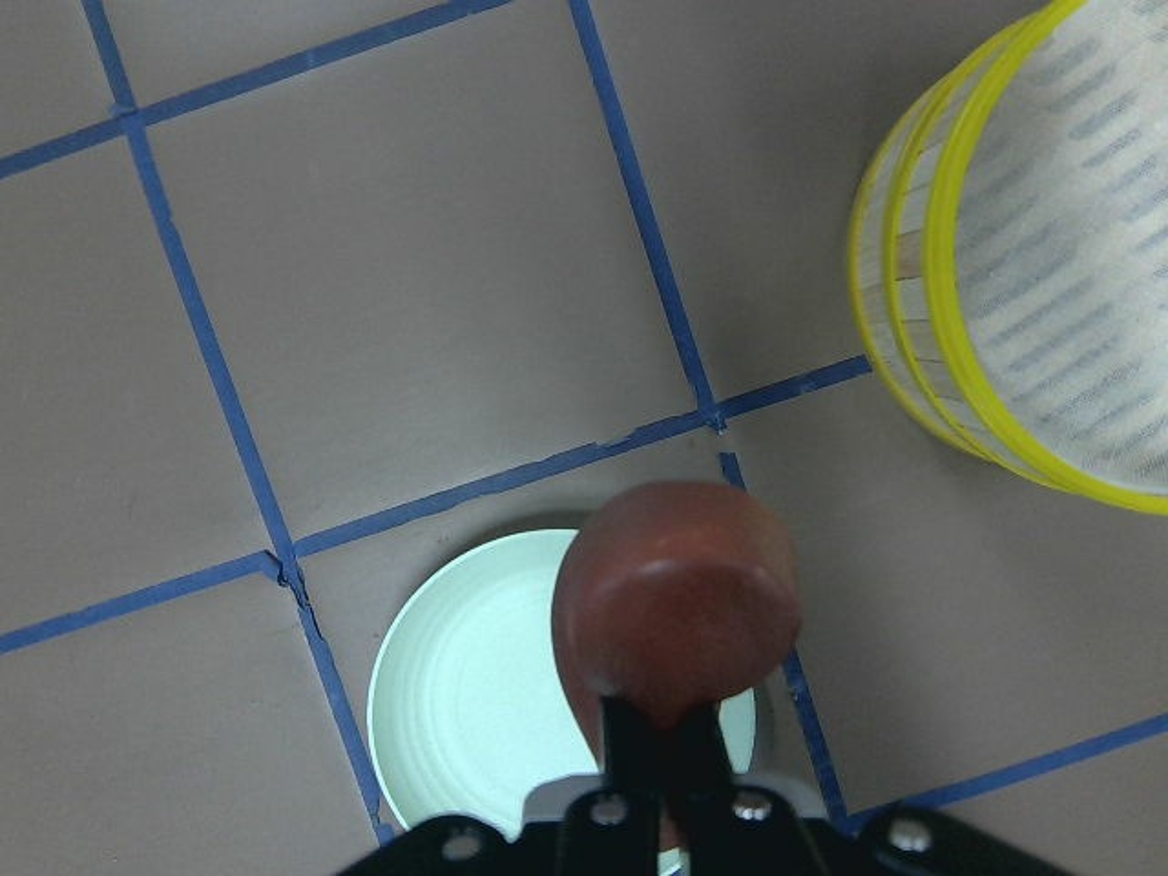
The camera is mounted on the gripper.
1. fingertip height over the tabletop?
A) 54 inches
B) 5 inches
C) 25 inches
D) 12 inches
D) 12 inches
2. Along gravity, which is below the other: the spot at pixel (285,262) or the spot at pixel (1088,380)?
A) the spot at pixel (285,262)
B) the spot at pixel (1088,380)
A) the spot at pixel (285,262)
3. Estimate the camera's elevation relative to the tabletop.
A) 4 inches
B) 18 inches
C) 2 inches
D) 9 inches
B) 18 inches
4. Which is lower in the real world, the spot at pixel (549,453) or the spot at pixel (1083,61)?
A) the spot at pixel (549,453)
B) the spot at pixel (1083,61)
A) the spot at pixel (549,453)
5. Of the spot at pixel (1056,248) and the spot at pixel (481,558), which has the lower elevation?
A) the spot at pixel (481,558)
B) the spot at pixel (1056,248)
A) the spot at pixel (481,558)
